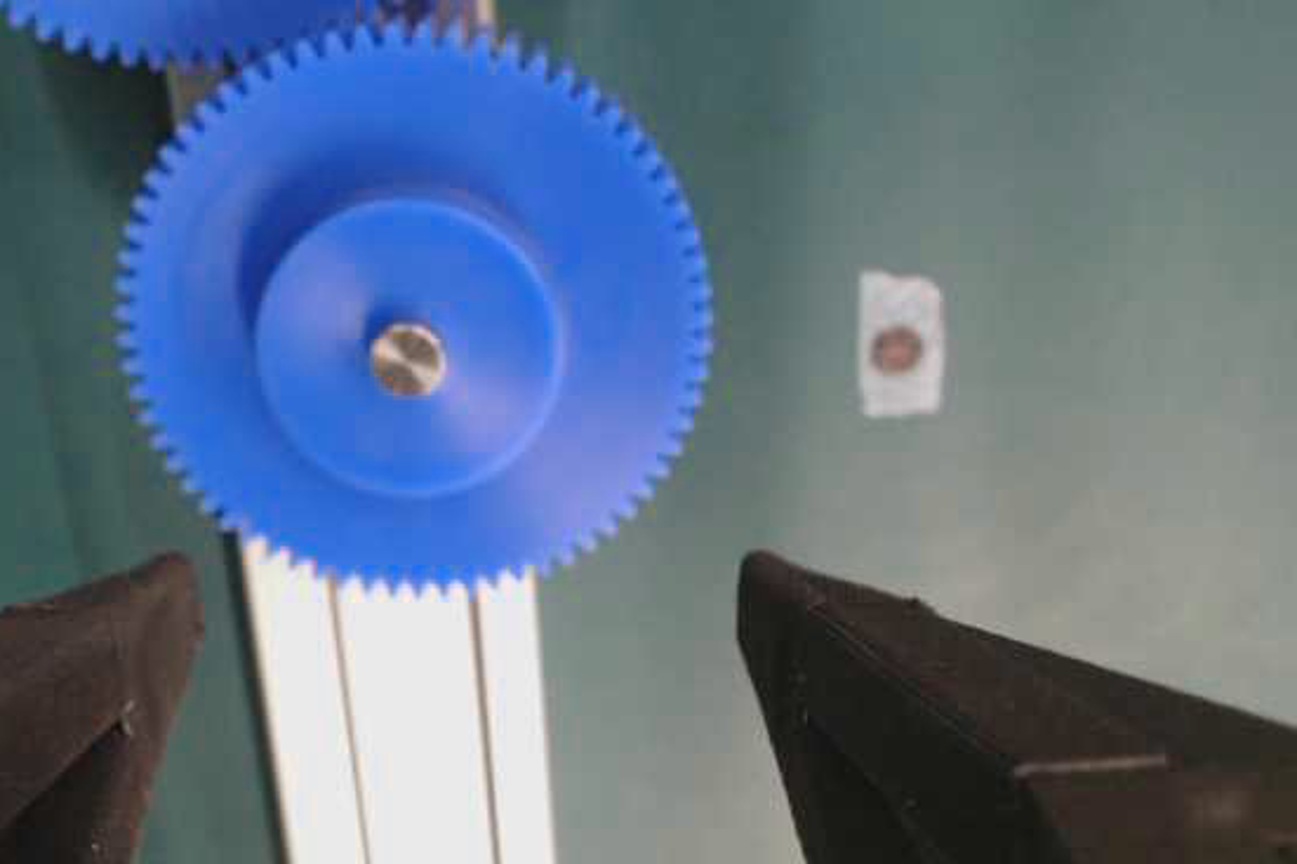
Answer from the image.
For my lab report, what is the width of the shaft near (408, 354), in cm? My estimate is 1.2 centimeters.
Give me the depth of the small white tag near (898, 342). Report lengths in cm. The small white tag near (898, 342) sits about 33.2 centimeters away.
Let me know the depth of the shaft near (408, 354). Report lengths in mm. The camera is 250 millimeters from the shaft near (408, 354).
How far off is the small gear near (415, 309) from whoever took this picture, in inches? Close to 9.8 inches.
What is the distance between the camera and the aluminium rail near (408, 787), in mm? 361 millimeters from the camera.
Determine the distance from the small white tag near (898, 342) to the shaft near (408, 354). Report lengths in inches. About 5.2 inches apart.
